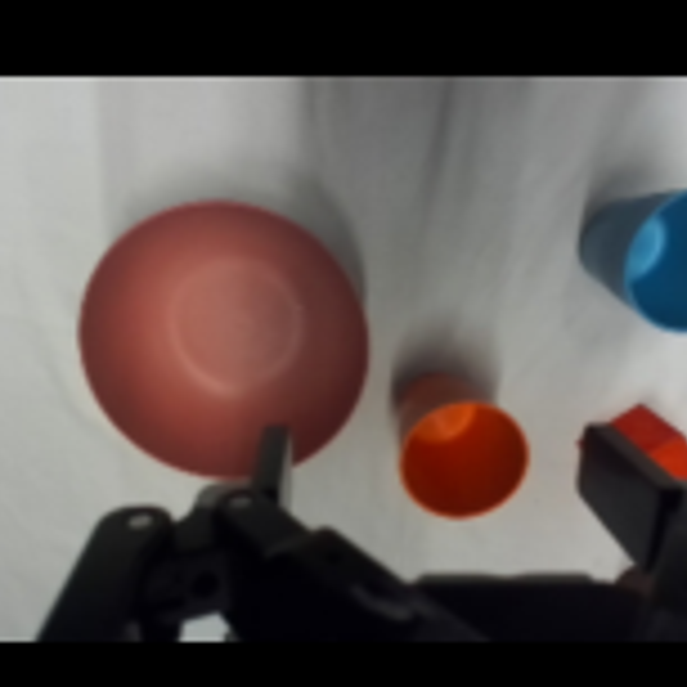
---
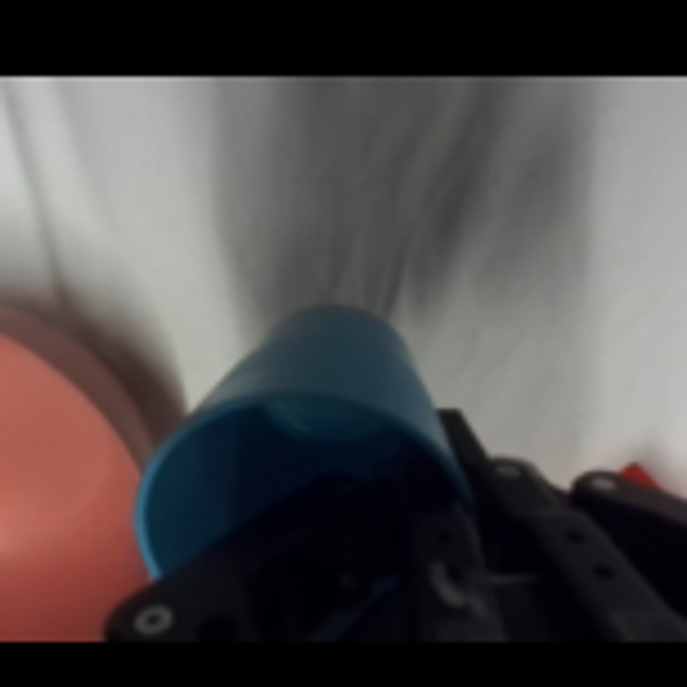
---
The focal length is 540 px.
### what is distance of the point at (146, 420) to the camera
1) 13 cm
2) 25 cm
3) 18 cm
2

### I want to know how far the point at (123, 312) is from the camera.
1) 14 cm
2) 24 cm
2

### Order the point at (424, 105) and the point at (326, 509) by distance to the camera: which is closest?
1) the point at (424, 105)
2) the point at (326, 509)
2

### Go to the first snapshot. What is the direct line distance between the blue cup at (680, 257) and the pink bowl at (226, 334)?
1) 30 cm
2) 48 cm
1

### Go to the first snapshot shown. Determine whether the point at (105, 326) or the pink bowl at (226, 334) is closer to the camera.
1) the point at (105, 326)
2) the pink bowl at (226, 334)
1

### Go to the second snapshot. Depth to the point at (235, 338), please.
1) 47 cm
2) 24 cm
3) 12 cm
2

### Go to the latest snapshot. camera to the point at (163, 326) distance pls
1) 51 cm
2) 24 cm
2

